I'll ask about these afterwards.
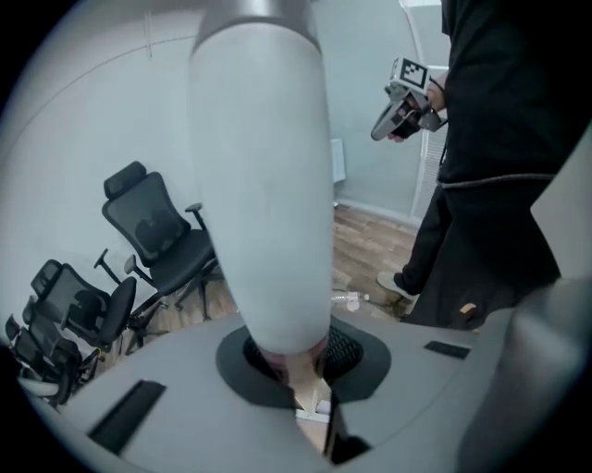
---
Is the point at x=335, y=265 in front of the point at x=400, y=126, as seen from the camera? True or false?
false
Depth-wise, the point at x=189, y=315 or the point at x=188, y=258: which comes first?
the point at x=188, y=258
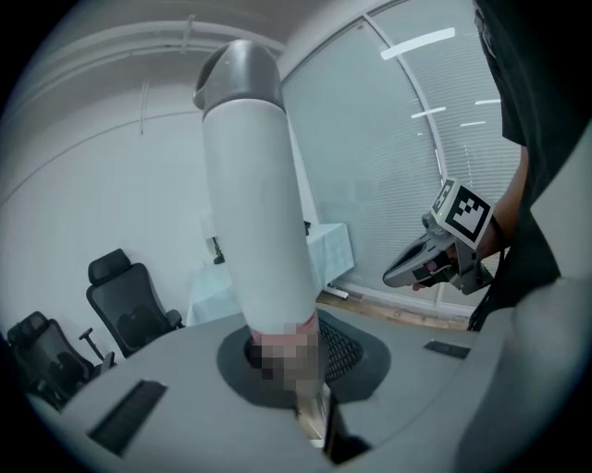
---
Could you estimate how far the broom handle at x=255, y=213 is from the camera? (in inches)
1.7 in
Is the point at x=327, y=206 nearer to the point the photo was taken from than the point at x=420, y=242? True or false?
false
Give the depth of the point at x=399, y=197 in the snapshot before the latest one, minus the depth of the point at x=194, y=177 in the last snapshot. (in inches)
8.7 in
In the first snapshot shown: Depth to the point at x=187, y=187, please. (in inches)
38.2 in
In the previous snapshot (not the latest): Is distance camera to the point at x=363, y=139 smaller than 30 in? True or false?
false
